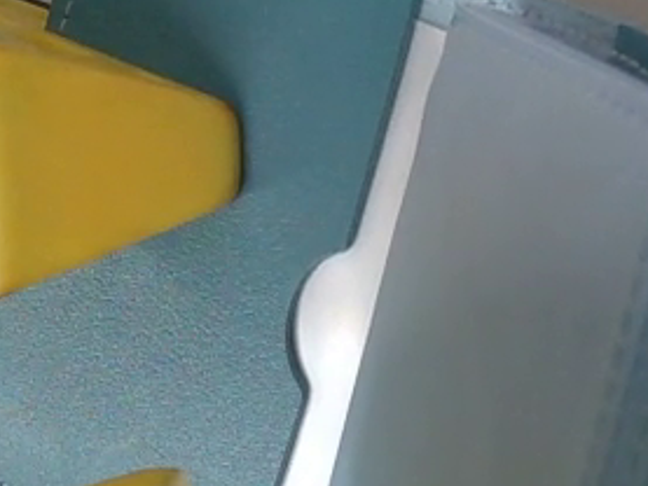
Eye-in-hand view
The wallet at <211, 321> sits 138 millimeters from the camera.
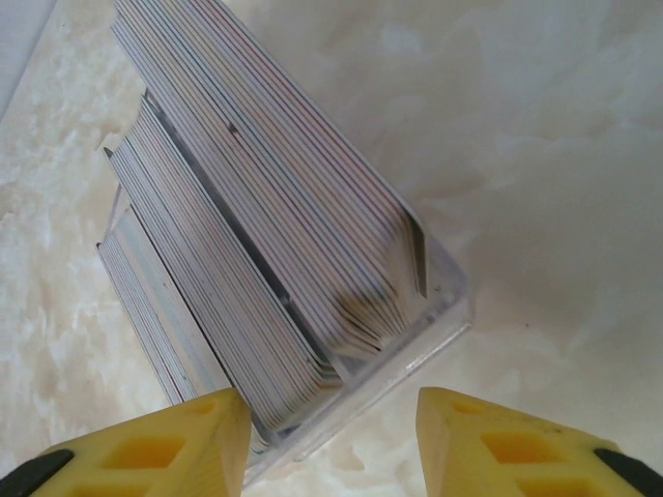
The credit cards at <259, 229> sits 89 millimeters from the camera.
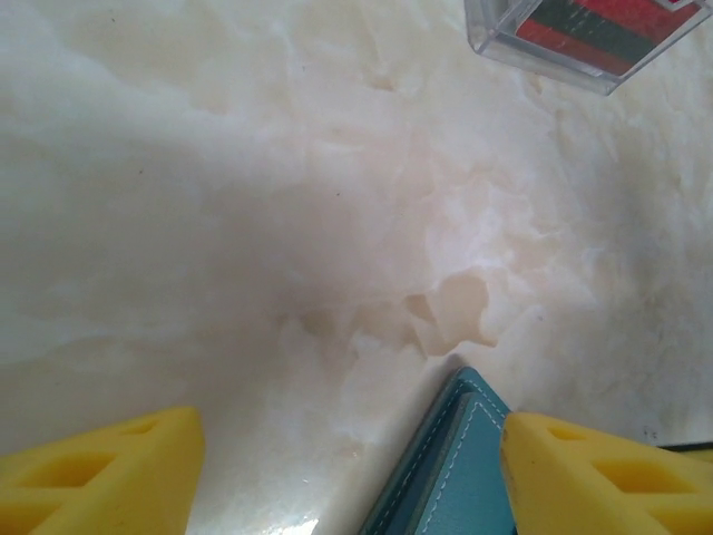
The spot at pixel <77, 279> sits 86 millimeters from the camera.
